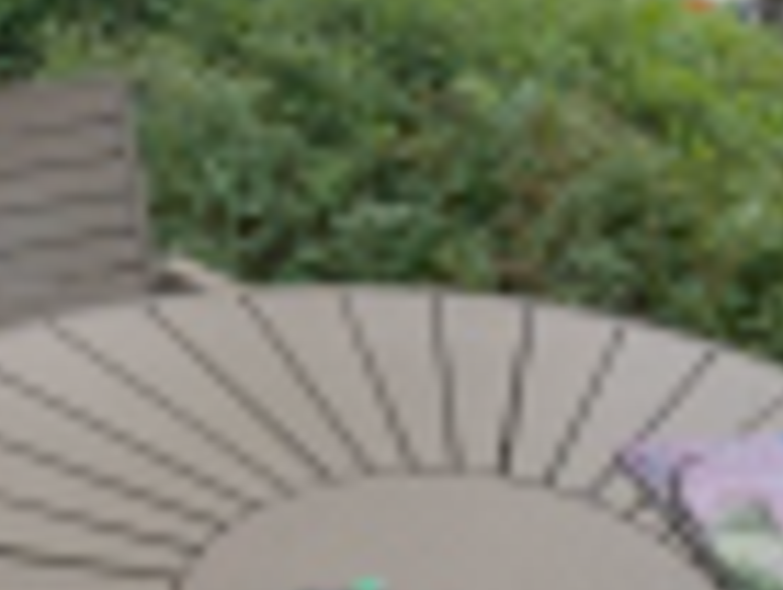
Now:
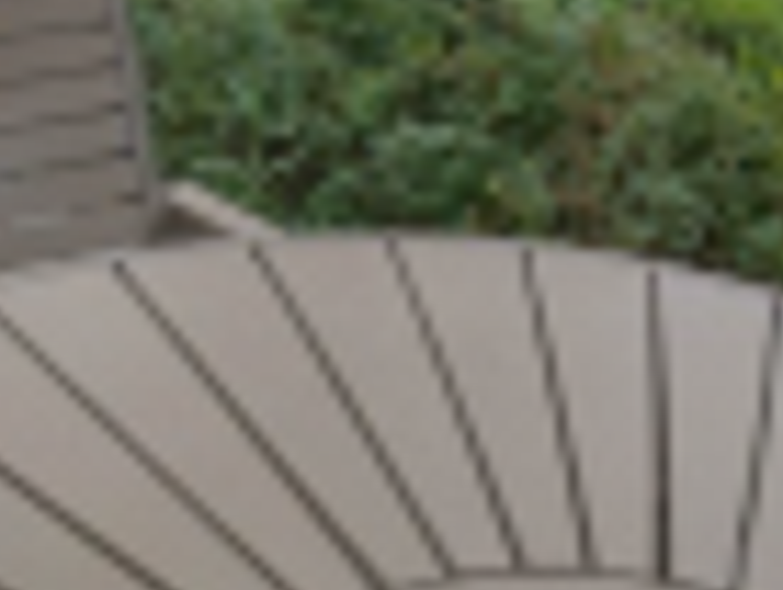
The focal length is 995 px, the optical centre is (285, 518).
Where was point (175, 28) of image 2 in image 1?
[154, 114]
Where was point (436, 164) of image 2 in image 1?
[392, 239]
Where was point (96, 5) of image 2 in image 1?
[108, 103]
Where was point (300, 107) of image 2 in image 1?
[269, 187]
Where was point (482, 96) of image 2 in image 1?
[434, 176]
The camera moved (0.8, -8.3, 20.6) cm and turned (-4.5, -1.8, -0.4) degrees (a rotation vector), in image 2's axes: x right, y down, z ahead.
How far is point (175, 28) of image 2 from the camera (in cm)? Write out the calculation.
In image 1: (154, 114)
Lens distortion: too large to triangulate
Depth by eye ≈ 227.6 cm
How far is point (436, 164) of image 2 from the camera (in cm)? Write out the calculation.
In image 1: (392, 239)
Lens distortion: too large to triangulate
Depth by eye ≈ 206.0 cm
